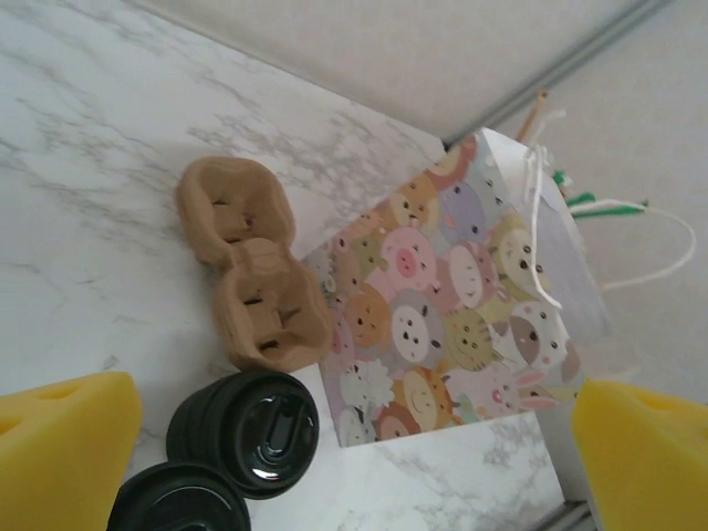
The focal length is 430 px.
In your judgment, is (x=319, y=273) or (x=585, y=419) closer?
(x=585, y=419)

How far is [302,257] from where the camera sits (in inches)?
20.82

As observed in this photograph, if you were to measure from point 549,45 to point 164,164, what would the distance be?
0.684 metres

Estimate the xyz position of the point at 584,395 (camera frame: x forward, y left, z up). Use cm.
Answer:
(8.9, -4.8, -2.7)

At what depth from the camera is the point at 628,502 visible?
0.248 feet

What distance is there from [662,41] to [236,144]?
696 millimetres

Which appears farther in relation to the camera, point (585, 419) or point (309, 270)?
point (309, 270)

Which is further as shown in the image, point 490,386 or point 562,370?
point 490,386

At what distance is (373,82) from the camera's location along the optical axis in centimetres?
75.4

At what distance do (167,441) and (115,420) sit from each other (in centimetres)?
30.2

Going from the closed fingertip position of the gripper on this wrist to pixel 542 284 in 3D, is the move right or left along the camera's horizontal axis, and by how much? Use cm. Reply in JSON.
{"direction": "right", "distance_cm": 13.1}

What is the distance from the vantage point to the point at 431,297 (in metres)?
0.371

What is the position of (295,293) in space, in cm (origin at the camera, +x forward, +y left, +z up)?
(43.0, 5.6, -3.0)

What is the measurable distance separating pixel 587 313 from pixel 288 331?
278 mm

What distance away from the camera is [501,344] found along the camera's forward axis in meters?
0.326

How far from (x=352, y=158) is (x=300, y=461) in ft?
1.567

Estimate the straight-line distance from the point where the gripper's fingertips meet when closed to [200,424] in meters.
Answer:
0.254

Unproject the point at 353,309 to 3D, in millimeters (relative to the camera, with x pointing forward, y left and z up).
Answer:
(435, -1, -46)

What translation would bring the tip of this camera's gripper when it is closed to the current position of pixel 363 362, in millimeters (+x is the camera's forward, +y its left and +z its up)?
(331, -10, -67)

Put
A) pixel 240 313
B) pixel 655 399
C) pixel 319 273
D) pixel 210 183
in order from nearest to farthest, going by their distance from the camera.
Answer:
1. pixel 655 399
2. pixel 240 313
3. pixel 210 183
4. pixel 319 273

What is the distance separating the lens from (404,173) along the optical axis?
76.6cm

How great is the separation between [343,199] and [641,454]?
1.863 ft

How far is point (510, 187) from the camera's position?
12.67 inches

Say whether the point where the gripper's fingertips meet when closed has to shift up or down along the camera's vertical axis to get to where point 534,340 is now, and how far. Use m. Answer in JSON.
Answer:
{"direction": "down", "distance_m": 0.024}

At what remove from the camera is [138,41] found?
499 millimetres

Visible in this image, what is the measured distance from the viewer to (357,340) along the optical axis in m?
0.430

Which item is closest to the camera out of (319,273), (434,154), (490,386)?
(490,386)
